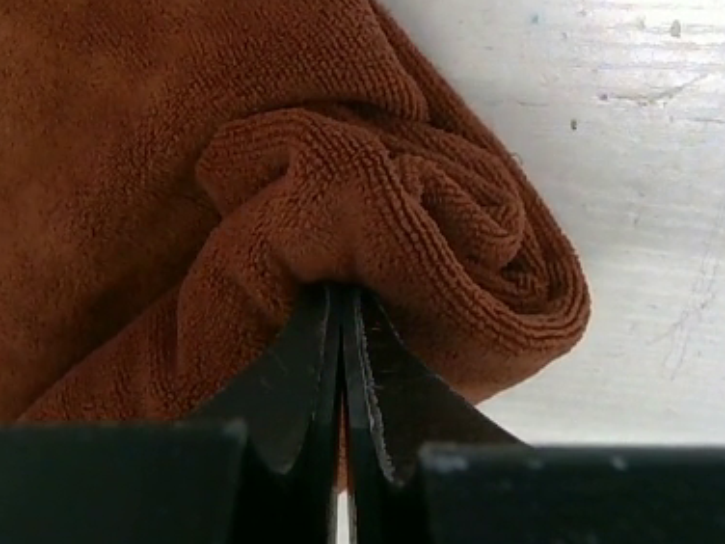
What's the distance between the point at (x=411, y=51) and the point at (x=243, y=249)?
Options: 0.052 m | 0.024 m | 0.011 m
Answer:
0.052 m
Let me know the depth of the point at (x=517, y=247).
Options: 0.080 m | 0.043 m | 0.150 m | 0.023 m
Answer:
0.150 m
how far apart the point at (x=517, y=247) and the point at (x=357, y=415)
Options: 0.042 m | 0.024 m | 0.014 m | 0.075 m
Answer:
0.075 m
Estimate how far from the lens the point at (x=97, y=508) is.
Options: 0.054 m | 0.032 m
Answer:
0.032 m
